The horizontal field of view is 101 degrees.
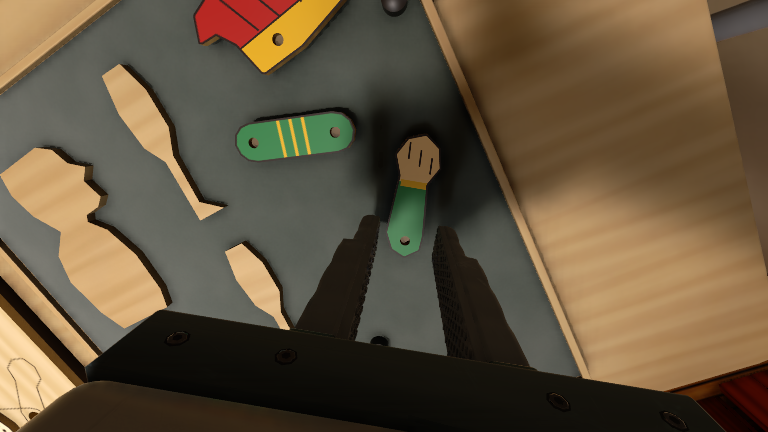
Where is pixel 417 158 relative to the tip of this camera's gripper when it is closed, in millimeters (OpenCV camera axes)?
(8, -53, 5)

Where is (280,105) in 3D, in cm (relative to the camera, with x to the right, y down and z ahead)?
(-7.2, -7.7, 22.0)

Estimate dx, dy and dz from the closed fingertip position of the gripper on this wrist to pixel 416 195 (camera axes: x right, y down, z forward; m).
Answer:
(0.008, -0.029, 0.013)

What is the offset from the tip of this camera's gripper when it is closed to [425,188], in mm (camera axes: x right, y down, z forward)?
(14, -33, 11)

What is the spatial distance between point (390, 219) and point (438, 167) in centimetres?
5.0

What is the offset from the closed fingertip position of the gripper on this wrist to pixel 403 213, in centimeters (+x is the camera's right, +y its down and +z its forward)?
(-0.1, -1.6, 1.8)

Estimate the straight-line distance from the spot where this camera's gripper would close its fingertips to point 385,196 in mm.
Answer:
42

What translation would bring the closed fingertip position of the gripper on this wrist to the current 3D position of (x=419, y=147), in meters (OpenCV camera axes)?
(0.009, -0.060, 0.003)

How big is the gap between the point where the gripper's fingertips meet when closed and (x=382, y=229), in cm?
3.9

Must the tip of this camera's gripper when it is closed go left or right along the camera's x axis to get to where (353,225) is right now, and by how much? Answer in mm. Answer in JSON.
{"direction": "left", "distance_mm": 38}

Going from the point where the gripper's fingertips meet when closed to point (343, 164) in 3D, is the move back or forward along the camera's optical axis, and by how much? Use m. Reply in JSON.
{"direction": "forward", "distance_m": 0.022}

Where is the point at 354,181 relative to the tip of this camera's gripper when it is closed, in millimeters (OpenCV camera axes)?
(-36, -40, 26)

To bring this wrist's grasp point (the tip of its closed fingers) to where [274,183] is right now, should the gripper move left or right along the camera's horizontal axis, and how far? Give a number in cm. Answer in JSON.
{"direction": "left", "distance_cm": 9.7}

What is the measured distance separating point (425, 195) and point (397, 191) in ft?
0.064

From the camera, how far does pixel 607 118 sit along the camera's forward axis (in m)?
0.215

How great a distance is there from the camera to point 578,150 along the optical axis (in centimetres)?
22.3

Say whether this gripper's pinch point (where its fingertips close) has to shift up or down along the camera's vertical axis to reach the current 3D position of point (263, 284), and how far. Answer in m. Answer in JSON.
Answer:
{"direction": "down", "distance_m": 0.041}

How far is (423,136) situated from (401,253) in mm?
85

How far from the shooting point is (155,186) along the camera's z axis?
0.246m

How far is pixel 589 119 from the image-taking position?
0.216 metres
